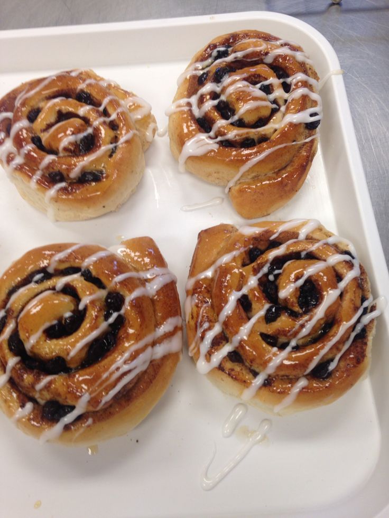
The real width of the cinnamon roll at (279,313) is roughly 11.0 centimetres.
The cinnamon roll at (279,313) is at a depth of 31.8 centimetres.
